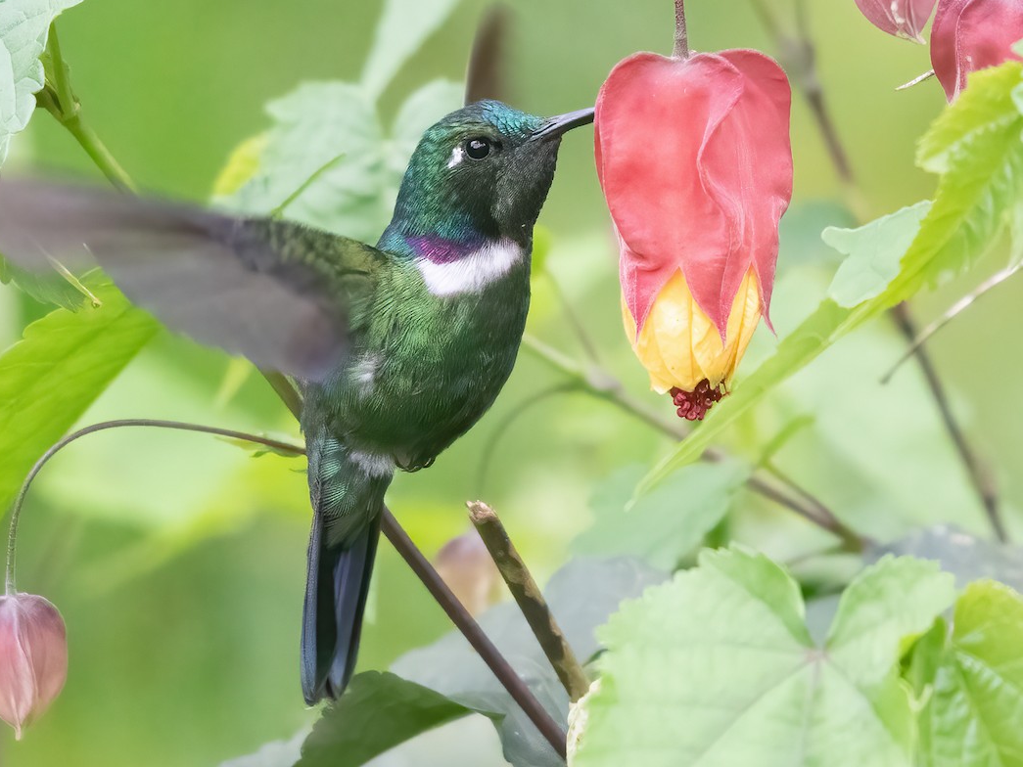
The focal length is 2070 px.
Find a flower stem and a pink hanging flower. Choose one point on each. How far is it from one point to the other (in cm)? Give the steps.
Flower stem: pixel (107, 427), depth: about 24.2 cm
Pink hanging flower: pixel (696, 208), depth: about 23.0 cm
Difference across the image: about 7.2 cm
Depth difference = 24.2 - 23.0 = 1.2 cm
Total distance = sqrt(difference across the image^2 + depth difference^2) = sqrt(7.2^2 + 1.2^2) = 7.3 cm
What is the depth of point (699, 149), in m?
0.229
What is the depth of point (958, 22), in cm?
21.3
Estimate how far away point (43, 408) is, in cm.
24.6
